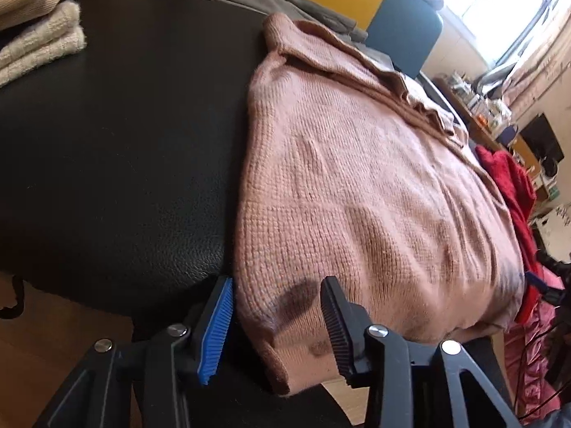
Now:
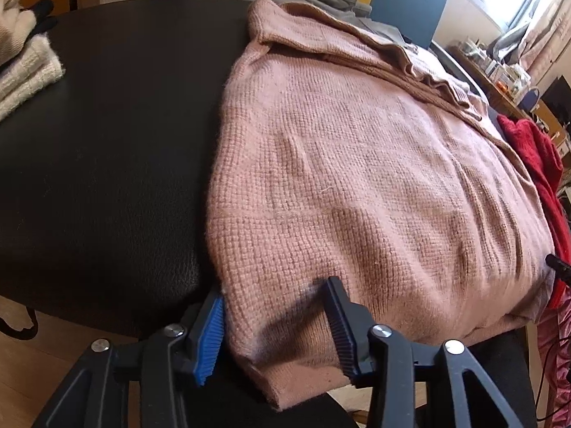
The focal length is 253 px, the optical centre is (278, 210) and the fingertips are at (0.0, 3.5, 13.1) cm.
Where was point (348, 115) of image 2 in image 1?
[354, 129]
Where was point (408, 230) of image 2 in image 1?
[405, 230]
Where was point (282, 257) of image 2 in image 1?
[305, 242]
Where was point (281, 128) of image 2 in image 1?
[301, 132]
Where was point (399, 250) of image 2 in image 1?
[399, 244]
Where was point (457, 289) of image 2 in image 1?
[443, 285]
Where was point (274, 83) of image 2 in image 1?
[293, 92]
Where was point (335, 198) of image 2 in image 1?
[347, 198]
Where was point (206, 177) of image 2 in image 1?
[240, 164]
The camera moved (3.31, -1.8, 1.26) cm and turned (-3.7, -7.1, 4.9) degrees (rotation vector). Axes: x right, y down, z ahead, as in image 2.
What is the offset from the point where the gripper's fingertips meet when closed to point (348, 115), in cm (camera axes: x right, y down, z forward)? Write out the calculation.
Match in image 1: (354, 129)
Lens distortion: small
Without the rotation = (354, 129) rotated by (3.7, 7.1, -4.9) degrees = (383, 98)
Parallax in x = 383 - 348 = 35 px
Pixels from centre = 383 - 278 = 105 px
Depth = (focal length * move right - pixels from centre * move ahead) / parallax = (253 * 3.31 - 105 * 1.26) / 35 = (837.43 - 132.3) / 35 = 705.13 / 35 = 20.1 cm
Right of the camera: about 6.0 cm
Down from the camera: about -8.2 cm
Offset = (right, down, depth) - fingertips = (6.0, -8.2, 20.1) - (0.0, 3.5, 13.1) = (6.0, -11.7, 7.0) cm
If I closed now, would that point be between the fingertips? no
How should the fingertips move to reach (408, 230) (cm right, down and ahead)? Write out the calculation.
Match in image 1: (405, 230)
Lens distortion: noticeable, but triangulation still works here
Without the rotation = (405, 230) rotated by (3.7, 7.1, -4.9) degrees = (447, 201)
Parallax in x = 447 - 408 = 39 px
Pixels from centre = 447 - 278 = 169 px
Depth = (focal length * move right - pixels from centre * move ahead) / parallax = (253 * 3.31 - 169 * 1.26) / 39 = (837.43 - 212.94) / 39 = 624.49 / 39 = 16.0 cm
Right of the camera: about 9.1 cm
Down from the camera: about 1.4 cm
Offset = (right, down, depth) - fingertips = (9.1, 1.4, 16.0) - (0.0, 3.5, 13.1) = (9.1, -2.1, 2.9) cm
If I closed now, would that point be between the fingertips? no
